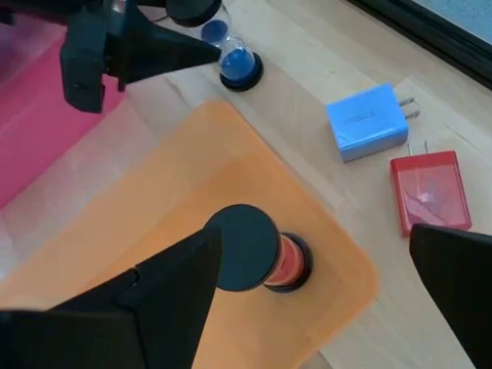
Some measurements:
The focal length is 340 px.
To line up with the gripper, the lavender charger block at (366, 121) should be shifted sideways, as seen in the image, to the left.
The answer for where the lavender charger block at (366, 121) is vertically in the image relative to the red block at (428, 190) is up.
To line up with the gripper, the red block at (428, 190) must be moved to the left in this image.
